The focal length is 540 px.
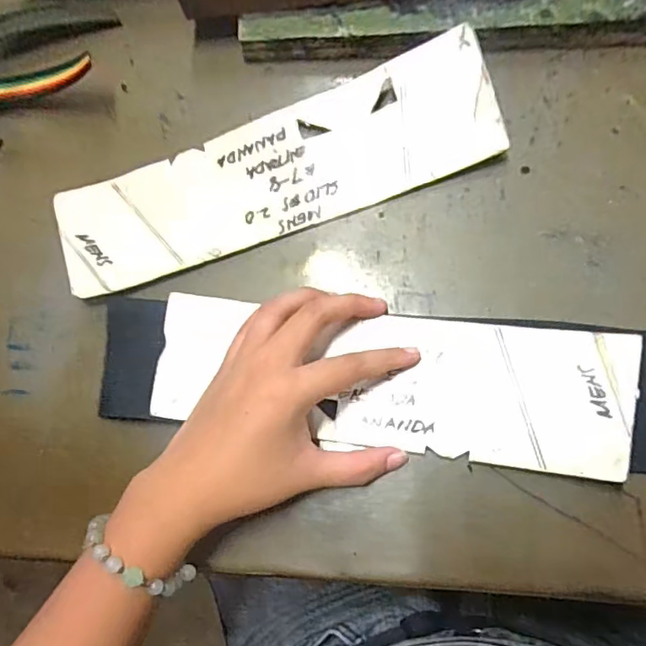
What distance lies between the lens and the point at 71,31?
40.0cm

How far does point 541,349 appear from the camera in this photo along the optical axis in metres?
0.297

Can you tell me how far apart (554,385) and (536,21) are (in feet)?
0.675

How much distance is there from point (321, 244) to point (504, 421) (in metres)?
0.150

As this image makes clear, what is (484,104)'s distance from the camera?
33.5 centimetres

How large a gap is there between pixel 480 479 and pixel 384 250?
0.476 ft

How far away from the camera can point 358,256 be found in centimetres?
33.6

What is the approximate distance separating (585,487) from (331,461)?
139mm

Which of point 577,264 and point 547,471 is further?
point 577,264

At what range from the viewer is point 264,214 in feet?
1.143

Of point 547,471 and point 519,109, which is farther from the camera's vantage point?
point 519,109

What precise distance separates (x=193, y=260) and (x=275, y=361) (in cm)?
10.4

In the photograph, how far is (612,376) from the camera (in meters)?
0.284

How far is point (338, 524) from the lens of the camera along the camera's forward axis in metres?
0.296

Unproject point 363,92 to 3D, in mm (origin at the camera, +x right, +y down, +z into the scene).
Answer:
(23, -133, 355)

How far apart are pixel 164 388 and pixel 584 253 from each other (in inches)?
10.01

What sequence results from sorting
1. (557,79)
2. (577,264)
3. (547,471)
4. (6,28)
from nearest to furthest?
(547,471) → (577,264) → (557,79) → (6,28)

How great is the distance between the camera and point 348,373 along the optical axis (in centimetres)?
27.7

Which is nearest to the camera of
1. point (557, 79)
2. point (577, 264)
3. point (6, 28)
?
point (577, 264)

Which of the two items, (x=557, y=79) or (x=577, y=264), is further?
(x=557, y=79)

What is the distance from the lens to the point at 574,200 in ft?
1.075

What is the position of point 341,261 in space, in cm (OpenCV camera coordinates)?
(1.0, -3.3, 33.6)

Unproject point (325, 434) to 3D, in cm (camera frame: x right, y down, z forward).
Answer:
(0.1, 6.7, 30.5)
